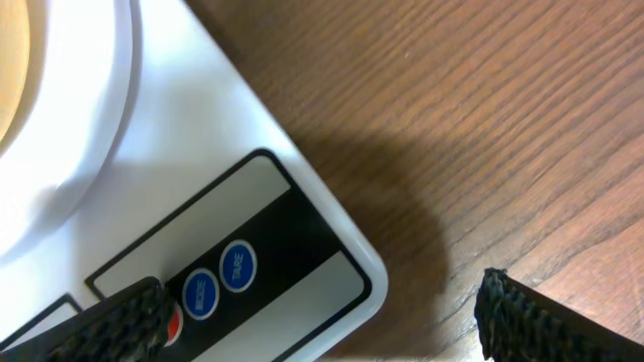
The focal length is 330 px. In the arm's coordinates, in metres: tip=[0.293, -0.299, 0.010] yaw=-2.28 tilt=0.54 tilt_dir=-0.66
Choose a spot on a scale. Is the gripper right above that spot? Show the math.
Scale: at (301, 231)
Where the gripper would land: (321, 294)
Offset right in the picture ≈ -0.006 m
Offset up in the picture ≈ 0.019 m
Picture right, in the arm's axes = (cos(yaw), sin(yaw)) = (cos(-2.28), sin(-2.28)) = (-0.651, -0.759)
Picture up, in the arm's axes = (-sin(yaw), cos(yaw)) = (0.759, -0.651)
Move = offset right · picture right + offset up · picture up = -0.006 · (-0.651, -0.759) + 0.019 · (0.759, -0.651) = (0.018, -0.008) m
Goal = tip + move = (0.293, -0.299) + (0.018, -0.008) = (0.311, -0.307) m
Distance to move = √(0.018² + (-0.008)²) = 0.01970 m
Lined up (within 0.02 m)? 0.01970 < 0.02, so yes
